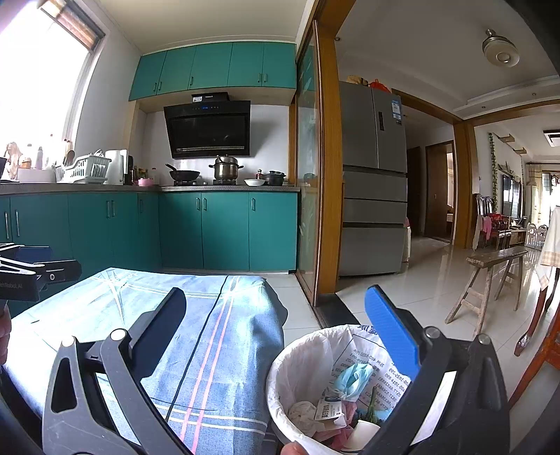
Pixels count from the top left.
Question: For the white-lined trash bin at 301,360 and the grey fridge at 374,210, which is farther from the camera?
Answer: grey fridge

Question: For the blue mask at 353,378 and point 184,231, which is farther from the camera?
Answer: point 184,231

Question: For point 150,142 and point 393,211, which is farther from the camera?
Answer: point 150,142

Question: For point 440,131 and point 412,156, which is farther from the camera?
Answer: point 412,156

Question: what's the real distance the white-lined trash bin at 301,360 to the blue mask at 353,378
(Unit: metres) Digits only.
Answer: 0.11

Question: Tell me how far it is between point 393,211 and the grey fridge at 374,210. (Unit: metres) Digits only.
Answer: 0.21

